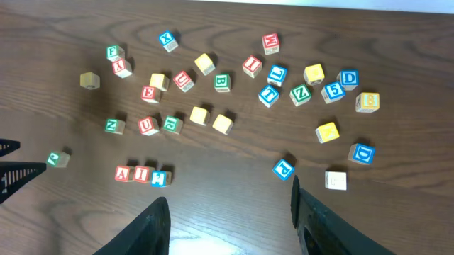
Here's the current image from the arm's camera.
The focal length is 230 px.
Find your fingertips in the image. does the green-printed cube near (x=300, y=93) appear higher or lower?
Higher.
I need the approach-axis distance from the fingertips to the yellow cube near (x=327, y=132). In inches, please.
12.3 inches.
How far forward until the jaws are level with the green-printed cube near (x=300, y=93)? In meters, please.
0.363 meters.
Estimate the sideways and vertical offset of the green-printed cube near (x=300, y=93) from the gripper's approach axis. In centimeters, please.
Right 14.5 centimeters, down 5.6 centimeters.
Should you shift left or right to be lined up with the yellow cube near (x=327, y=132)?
Right.
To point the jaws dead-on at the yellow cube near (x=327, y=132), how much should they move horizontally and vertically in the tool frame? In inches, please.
Right 7.4 inches, down 4.5 inches.
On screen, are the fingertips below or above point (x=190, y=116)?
Below.
